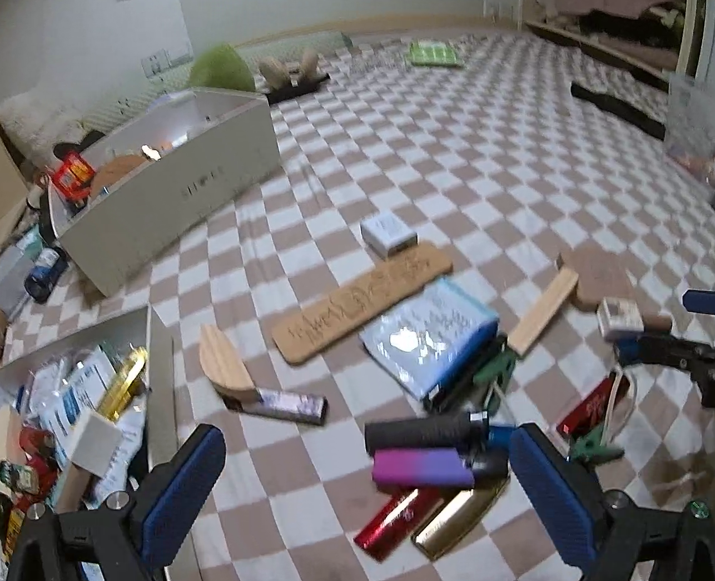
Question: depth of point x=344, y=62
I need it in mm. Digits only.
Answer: 818

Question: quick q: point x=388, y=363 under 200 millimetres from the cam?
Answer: Nope.

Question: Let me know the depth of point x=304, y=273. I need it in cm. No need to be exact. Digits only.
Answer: 32

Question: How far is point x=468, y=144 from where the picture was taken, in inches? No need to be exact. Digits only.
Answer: 18

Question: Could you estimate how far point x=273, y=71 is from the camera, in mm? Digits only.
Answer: 659

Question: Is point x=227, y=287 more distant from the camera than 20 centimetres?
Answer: Yep.

